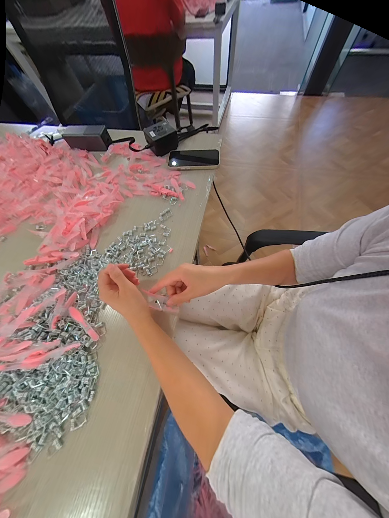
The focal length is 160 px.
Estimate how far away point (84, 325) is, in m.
0.29
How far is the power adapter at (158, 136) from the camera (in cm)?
48.4
